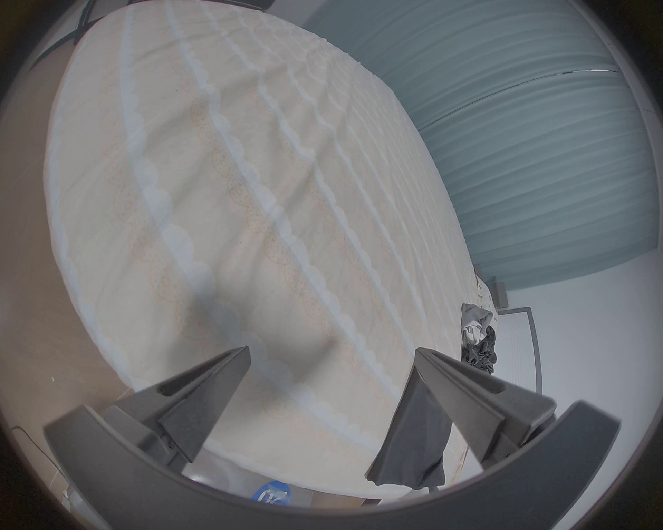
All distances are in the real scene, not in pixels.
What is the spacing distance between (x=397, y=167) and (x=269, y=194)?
14.08 inches

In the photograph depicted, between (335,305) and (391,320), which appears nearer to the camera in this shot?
(335,305)

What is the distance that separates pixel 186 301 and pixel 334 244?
0.137 m

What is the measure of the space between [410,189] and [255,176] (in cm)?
38.4

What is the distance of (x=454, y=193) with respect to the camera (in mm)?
1253

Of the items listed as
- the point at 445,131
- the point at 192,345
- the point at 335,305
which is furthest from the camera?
the point at 445,131

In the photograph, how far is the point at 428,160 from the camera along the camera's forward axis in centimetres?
79.9

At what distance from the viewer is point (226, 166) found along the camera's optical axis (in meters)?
0.119

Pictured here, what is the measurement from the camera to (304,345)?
5.34 inches

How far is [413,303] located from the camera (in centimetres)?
28.6

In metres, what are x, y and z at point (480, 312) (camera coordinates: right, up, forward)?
(0.588, -0.184, 0.566)

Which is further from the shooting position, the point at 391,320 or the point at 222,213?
the point at 391,320

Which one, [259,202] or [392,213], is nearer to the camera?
[259,202]

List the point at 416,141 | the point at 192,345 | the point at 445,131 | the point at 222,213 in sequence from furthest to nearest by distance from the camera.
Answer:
the point at 445,131 → the point at 416,141 → the point at 222,213 → the point at 192,345

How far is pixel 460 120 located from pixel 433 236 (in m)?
1.296

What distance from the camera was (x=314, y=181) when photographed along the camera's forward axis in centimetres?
18.0

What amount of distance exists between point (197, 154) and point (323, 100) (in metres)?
0.242

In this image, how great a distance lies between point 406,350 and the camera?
246mm

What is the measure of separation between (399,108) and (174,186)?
1.151 meters

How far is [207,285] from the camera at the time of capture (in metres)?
0.098

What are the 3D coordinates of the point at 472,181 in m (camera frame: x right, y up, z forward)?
(1.134, 0.667, 1.117)

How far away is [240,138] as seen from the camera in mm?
131

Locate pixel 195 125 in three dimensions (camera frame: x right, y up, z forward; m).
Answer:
(-0.108, 0.112, 0.099)
